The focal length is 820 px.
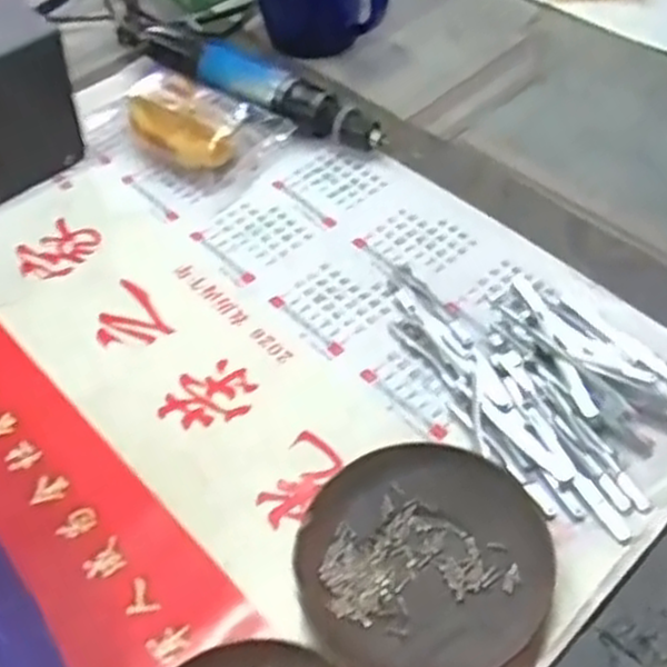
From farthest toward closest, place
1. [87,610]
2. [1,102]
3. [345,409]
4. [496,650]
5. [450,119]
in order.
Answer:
[450,119], [1,102], [345,409], [87,610], [496,650]

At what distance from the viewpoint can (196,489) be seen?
43.4 centimetres

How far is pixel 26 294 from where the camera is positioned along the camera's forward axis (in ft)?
1.73

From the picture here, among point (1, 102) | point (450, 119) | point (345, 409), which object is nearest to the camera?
point (345, 409)

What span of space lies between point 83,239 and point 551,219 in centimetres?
31.5

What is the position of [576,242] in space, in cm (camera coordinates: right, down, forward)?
(15.8, -5.9, 52.9)

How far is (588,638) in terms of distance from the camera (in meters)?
0.37

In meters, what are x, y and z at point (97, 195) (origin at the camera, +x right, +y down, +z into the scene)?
(-0.167, -0.098, 0.584)

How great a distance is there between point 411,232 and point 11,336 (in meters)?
0.26

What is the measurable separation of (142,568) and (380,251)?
0.24 m

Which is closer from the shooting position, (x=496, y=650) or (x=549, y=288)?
(x=496, y=650)

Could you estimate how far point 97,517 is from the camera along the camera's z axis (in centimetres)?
42.9

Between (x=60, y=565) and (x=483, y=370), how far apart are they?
24.0 cm

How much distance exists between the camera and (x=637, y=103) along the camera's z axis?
0.61 metres

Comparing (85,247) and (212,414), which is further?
(85,247)

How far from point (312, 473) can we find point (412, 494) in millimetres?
55

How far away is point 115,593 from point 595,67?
517mm

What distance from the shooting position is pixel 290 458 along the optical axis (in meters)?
0.44

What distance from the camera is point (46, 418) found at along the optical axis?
1.535ft

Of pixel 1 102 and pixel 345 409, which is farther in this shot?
pixel 1 102

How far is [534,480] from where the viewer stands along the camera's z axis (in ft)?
1.38

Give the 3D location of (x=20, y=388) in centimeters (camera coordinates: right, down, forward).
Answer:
(-17.9, 3.1, 48.2)

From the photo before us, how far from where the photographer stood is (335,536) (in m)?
0.40
